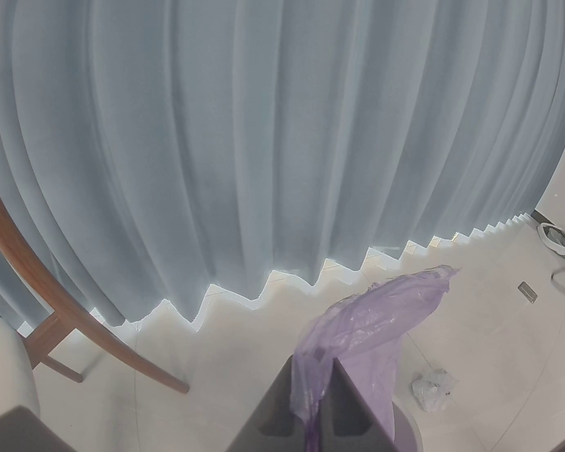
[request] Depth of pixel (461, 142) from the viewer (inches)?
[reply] 21.2 in
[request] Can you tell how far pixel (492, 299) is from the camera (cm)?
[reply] 60.3 cm
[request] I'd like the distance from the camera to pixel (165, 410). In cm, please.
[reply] 37.1 cm
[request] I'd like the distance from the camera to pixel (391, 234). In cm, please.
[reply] 71.9 cm
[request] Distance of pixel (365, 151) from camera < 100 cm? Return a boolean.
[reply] true
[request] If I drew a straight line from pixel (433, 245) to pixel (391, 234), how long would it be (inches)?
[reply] 15.4 in
